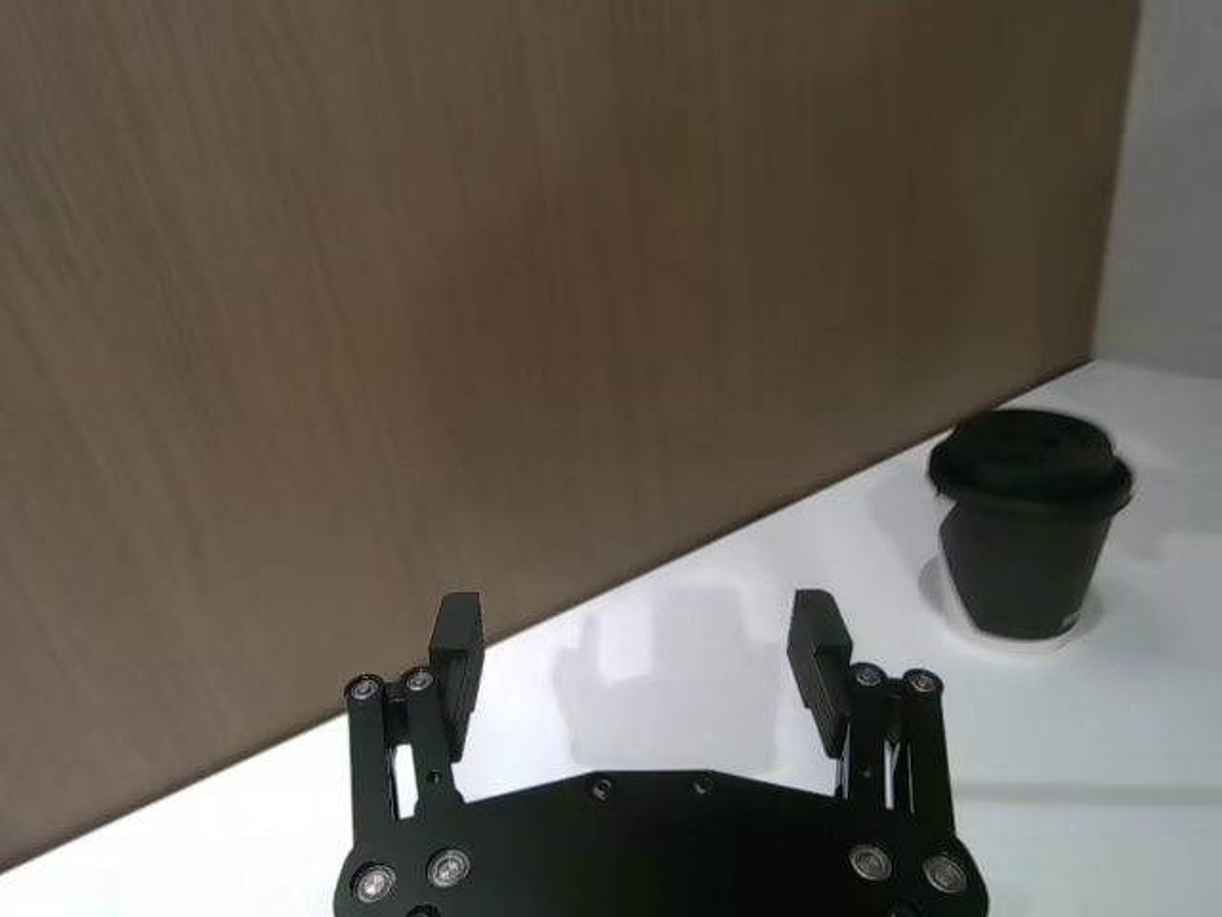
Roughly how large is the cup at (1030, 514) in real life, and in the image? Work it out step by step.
True span ~ 12.0 cm
Endpoints: (1030, 409), (1030, 648)
Span in the image = 648 - 409 = 239 px
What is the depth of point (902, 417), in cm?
59.0
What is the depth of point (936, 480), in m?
0.362
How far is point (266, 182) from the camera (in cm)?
29.6
